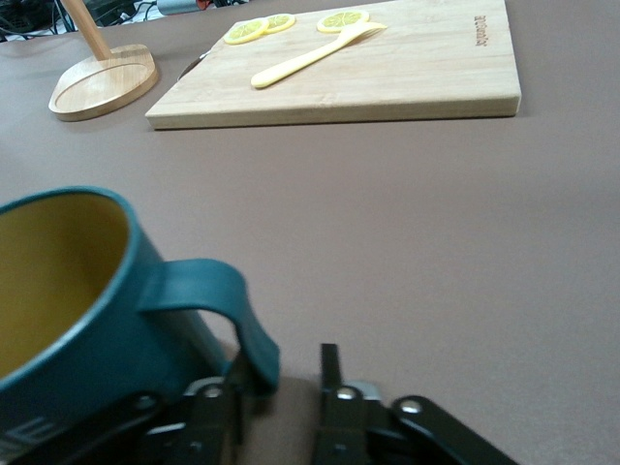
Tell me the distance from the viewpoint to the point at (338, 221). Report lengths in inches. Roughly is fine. About 9 inches from the camera.
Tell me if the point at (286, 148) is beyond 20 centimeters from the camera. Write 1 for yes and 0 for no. 1
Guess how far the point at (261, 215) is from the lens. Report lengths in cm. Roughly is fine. It's 25 centimeters away.
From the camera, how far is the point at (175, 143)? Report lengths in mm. Approximately 343 millimeters.
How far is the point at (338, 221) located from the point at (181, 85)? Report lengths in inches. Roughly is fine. Straight line: 11 inches.
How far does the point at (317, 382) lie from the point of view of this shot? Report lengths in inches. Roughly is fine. Close to 7 inches.
